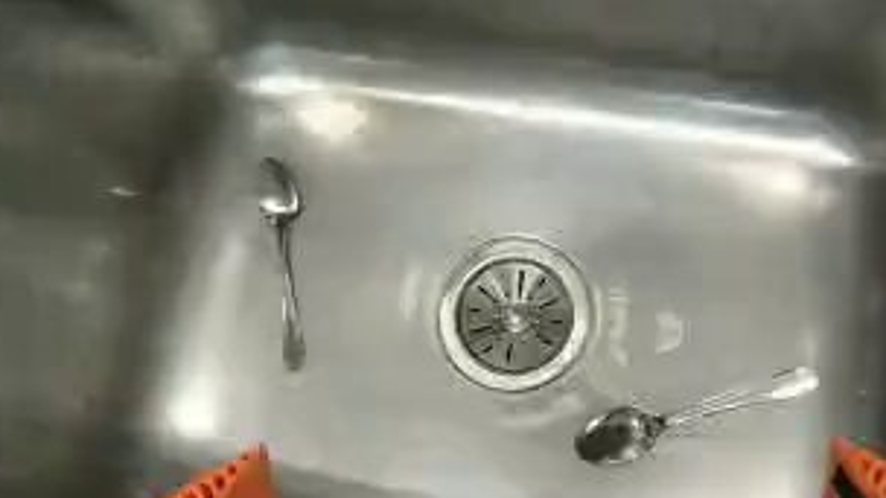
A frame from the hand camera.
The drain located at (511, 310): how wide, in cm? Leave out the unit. 11.0
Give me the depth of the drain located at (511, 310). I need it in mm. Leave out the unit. 518
